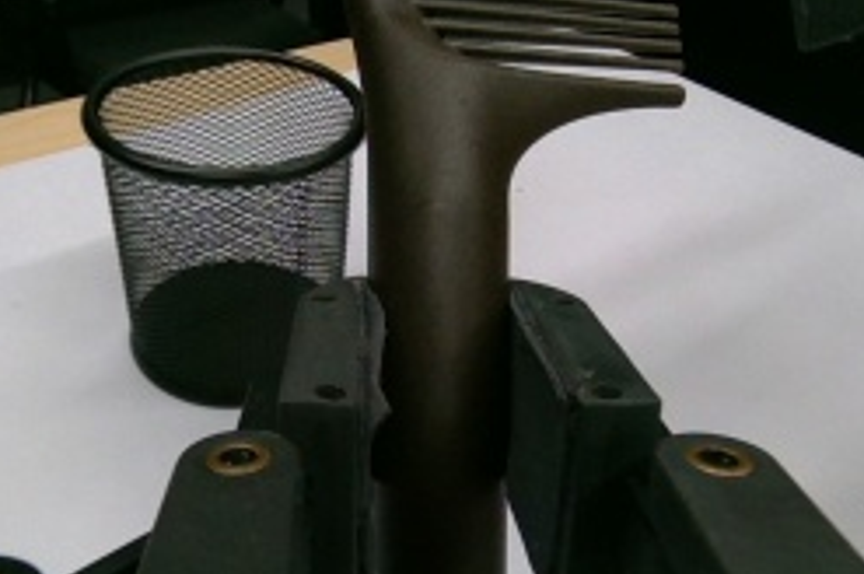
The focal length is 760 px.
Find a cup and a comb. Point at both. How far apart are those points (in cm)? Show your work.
Cup: pixel (222, 127), depth ≈ 28.1 cm
Comb: pixel (484, 5), depth ≈ 9.4 cm
Difference in the image plane ≈ 8.2 cm
Depth difference = 28.1 − 9.4 = 18.7 cm
Straight-line distance = √(difference in the image plane² + depth difference²) = √(8.2² + 18.7²) = 20.4 cm
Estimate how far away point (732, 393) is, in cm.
30.8
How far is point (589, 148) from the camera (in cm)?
45.6
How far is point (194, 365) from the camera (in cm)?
26.9
